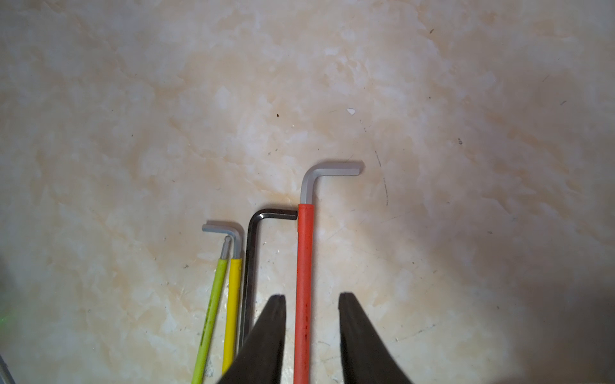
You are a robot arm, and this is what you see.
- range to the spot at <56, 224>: 20.7cm
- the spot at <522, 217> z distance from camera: 18.8cm
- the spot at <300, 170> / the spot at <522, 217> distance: 19.9cm
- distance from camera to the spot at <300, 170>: 20.0cm
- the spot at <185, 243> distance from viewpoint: 19.9cm
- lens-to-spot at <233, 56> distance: 21.2cm
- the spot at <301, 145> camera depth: 20.2cm
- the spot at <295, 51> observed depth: 20.9cm
